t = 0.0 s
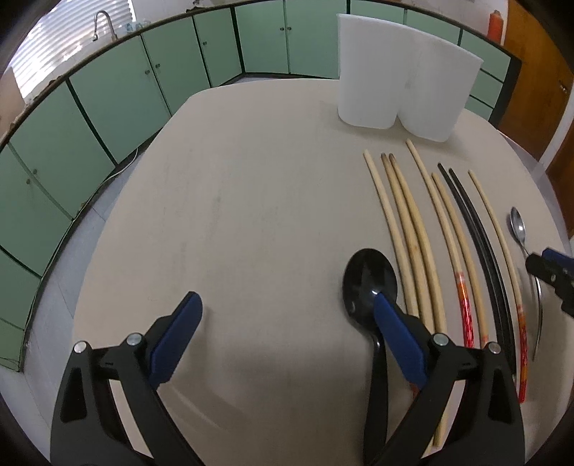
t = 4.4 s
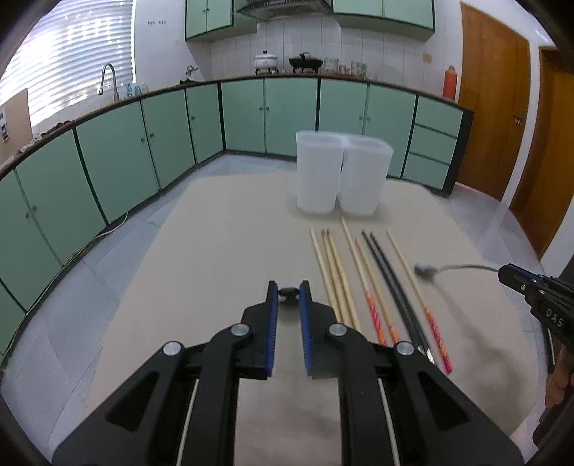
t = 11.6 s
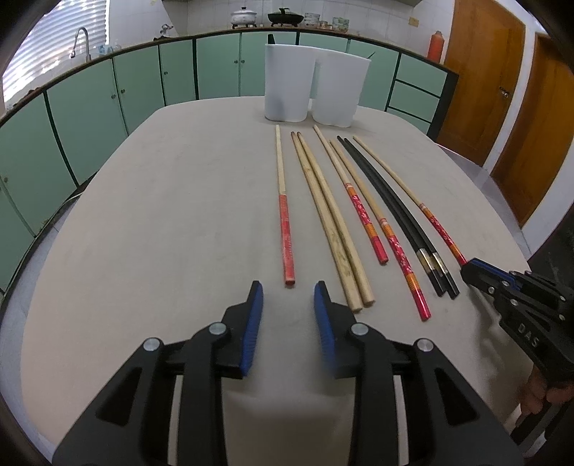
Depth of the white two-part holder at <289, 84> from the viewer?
around 10.0 inches
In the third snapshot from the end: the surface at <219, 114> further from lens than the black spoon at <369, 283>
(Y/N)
Y
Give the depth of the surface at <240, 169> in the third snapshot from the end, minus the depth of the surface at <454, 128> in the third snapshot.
-54.9 inches
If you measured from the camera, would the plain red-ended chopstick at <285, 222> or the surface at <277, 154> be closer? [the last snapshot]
the plain red-ended chopstick at <285, 222>
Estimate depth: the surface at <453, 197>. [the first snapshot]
around 6.1 inches
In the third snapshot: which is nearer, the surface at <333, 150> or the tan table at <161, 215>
the tan table at <161, 215>
